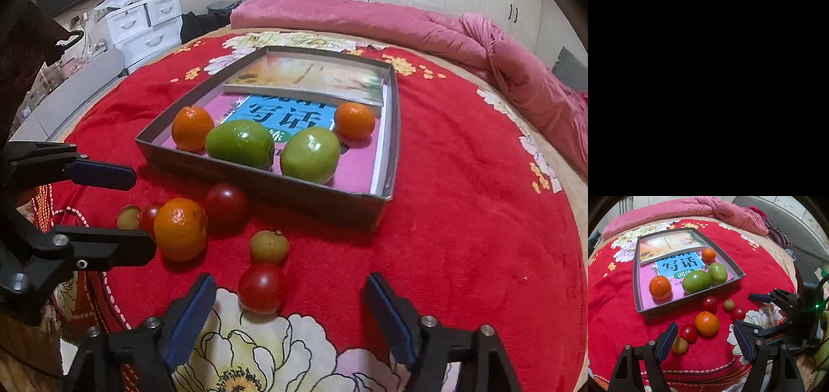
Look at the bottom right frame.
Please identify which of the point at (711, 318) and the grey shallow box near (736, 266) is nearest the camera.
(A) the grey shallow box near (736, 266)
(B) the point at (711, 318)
(B) the point at (711, 318)
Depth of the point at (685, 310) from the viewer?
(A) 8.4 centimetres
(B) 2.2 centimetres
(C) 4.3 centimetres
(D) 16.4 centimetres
(D) 16.4 centimetres
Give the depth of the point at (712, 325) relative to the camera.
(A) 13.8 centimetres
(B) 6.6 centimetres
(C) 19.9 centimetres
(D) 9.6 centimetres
(A) 13.8 centimetres
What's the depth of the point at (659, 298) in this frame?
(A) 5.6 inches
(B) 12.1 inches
(A) 5.6 inches
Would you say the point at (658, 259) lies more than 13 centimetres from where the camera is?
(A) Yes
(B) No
(A) Yes
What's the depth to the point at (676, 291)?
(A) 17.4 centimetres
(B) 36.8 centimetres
(A) 17.4 centimetres
